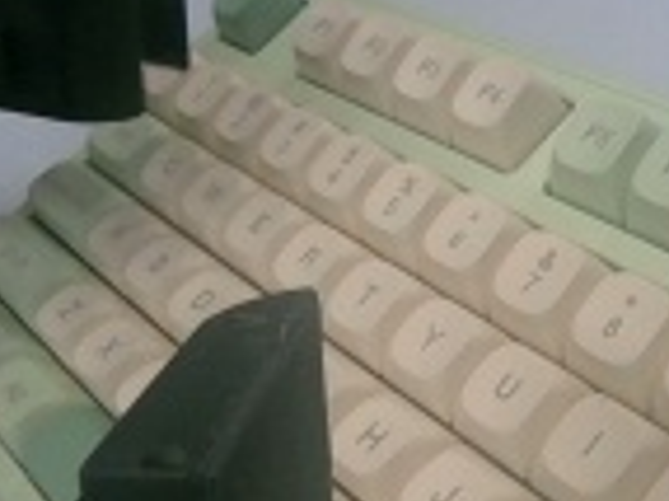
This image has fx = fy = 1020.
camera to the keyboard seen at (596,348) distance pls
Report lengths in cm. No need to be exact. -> Depth: 15 cm.
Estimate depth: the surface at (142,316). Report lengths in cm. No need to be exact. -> Roughly 22 cm.
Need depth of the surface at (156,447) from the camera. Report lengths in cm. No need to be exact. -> The camera is 8 cm from the surface at (156,447).
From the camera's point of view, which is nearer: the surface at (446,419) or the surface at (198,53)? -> The surface at (446,419) is closer.
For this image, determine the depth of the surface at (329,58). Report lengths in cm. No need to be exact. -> It's roughly 24 cm from the lens.
